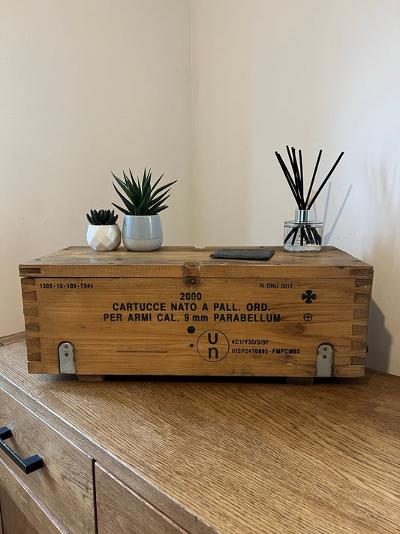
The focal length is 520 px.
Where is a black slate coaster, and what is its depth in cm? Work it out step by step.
Pixel: (243, 254)
Edges: (209, 254), (273, 254)
Size in pixels = 273 - 209 = 64 px
Physical size: about 9.9 cm
Depth = focal length * physical size / size in pixels = 520 * 9.9 / 64 = 80.4 cm
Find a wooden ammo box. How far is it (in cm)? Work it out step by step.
Pixel: (196, 312)
Edges: (25, 312), (368, 315)
Size in pixels = sqrt((368 - 25)^2 + (315 - 312)^2) = 343 px
Physical size: about 50.3 cm
Depth = focal length * physical size / size in pixels = 520 * 50.3 / 343 = 76.3 cm
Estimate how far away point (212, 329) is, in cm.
77.3
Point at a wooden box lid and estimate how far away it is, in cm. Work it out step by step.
Pixel: (190, 264)
Edges: (22, 264), (371, 267)
Size in pixels = sqrt((371 - 22)^2 + (267 - 264)^2) = 349 px
Physical size: about 51.0 cm
Depth = focal length * physical size / size in pixels = 520 * 51.0 / 349 = 76.0 cm
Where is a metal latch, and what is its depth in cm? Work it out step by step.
Pixel: (324, 360)
Edges: (323, 375), (326, 343)
Size in pixels = sqrt((326 - 323)^2 + (375 - 343)^2) = 32 px
Physical size: about 4.7 cm
Depth = focal length * physical size / size in pixels = 520 * 4.7 / 32 = 76.4 cm
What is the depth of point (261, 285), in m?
0.759
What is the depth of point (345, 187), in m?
0.932
